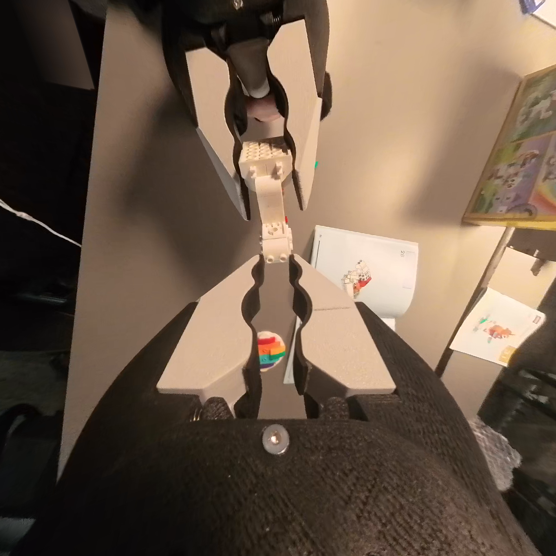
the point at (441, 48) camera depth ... 282 millimetres.
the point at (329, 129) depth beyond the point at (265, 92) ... 95 millimetres.
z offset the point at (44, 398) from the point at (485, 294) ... 648 millimetres.
